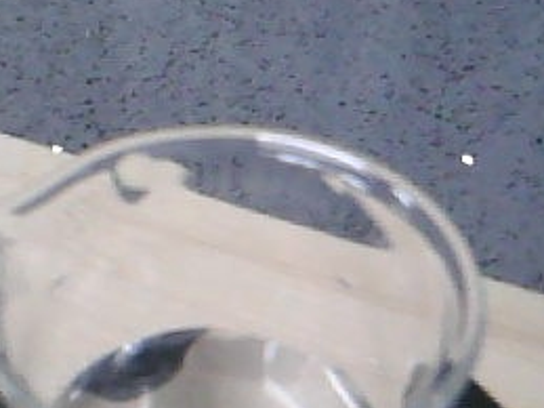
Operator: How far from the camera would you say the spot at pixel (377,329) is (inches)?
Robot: Close to 4.9 inches.
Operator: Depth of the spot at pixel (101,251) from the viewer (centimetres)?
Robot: Maybe 11.8 centimetres.
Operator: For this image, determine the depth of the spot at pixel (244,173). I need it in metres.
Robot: About 0.117 metres.
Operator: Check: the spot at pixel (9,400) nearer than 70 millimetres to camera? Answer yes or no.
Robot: no
